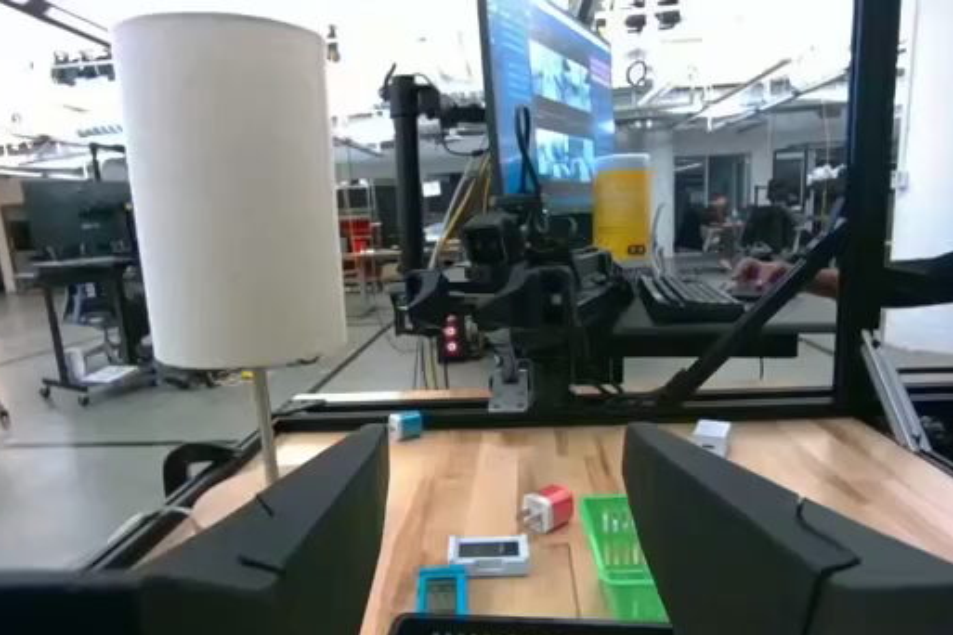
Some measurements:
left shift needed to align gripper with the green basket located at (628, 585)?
no
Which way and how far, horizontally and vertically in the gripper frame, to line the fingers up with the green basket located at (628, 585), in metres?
Shift 0.101 metres to the right and 0.225 metres down.
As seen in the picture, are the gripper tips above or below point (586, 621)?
The gripper tips appear above point (586, 621) in the picture.
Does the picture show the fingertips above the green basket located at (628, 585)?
Yes.
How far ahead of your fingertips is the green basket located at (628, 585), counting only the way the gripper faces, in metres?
I'd say 0.212 metres.
